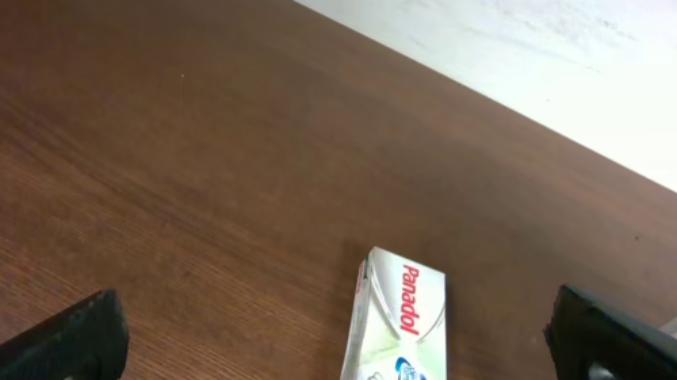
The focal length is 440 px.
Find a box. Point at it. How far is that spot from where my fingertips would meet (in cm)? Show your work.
Where the fingertips would meet: at (338, 311), depth ≈ 9.5 cm
Box: at (393, 367), depth ≈ 22.3 cm
Ahead = object depth − fingertip depth = 22.3 − 9.5 = 12.8 cm
Right of the fingertips ≈ 2.7 cm
Down from the fingertips ≈ 7.4 cm
Total distance = √(ahead² + right² + down²) = √(12.8² + 2.7² + 7.4²) = 15.0 cm
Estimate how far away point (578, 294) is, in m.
0.087
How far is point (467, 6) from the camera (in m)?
0.549
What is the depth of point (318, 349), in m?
0.246
